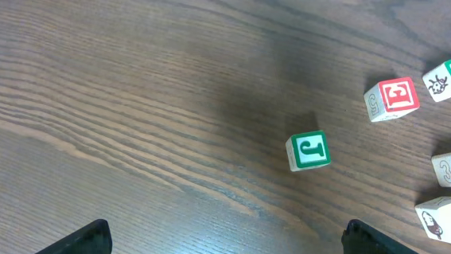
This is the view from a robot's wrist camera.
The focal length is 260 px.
From the camera's view, which side of the pale block near (448,213) should I push, left or right, to slide it away from the cube near (306,144)?
Answer:
left
Drawing a vertical line through the pale block near (448,213), how many of the cube near (306,144) and the pale block near (448,213) lie strictly to its right in the picture: one or none?
Answer:
none
Which side of the photo, bottom or top, should a crop start from so that the cube near (306,144) disappears before the pale block near (448,213)?
Answer:
top
